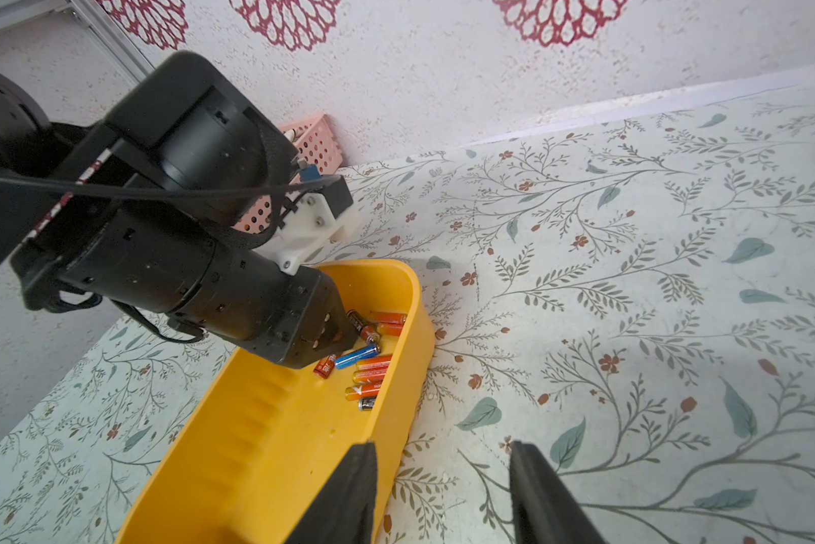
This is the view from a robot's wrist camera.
How far is the batteries at 371,364 beyond where the jaws currently end, along the gripper axis? A rough figure will do. Write numbers in words.
seventeen centimetres
Which direction and how far sideways to align the fingertips with the batteries at 371,364? A rough figure will do. Write numbers in words.
six centimetres to the left
